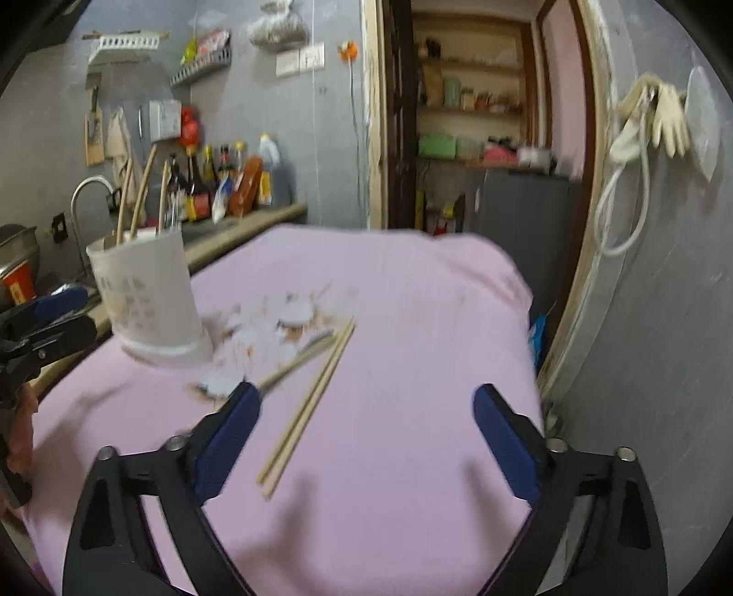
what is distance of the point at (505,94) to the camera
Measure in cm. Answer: 139.2
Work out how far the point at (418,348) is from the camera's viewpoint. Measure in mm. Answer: 255
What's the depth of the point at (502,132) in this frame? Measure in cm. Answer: 155.4
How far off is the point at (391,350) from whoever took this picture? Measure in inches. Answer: 10.0
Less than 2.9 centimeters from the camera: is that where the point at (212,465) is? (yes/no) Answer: no
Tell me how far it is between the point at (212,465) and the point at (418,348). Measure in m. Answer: 0.214
